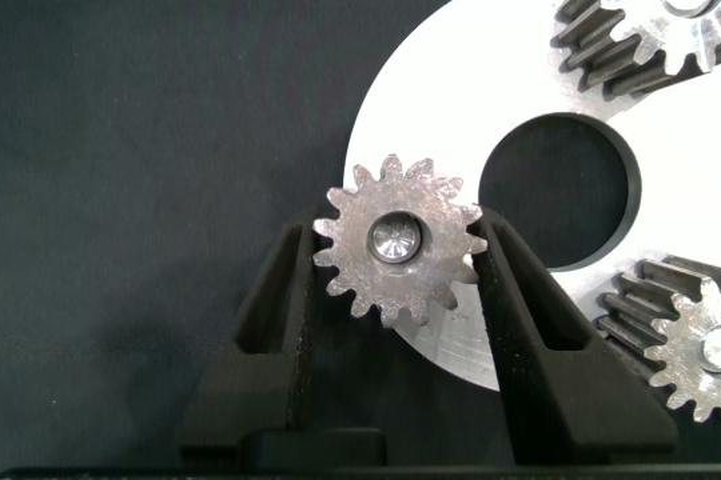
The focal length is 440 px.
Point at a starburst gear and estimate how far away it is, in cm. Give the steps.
Pixel: (403, 240)
Endpoints: (353, 290), (457, 179)
Apparent size = √((457 − 353)² + (290 − 179)²) = 152 px
Real size ≈ 3.5 cm
Depth = focal length × real size ÷ apparent size = 440 × 3.5 ÷ 152 = 10.1 cm
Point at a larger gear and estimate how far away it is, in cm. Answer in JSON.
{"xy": [634, 38], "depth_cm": 10.7}
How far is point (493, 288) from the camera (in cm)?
9.7
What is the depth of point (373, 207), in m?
0.100
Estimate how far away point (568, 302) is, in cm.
8.5
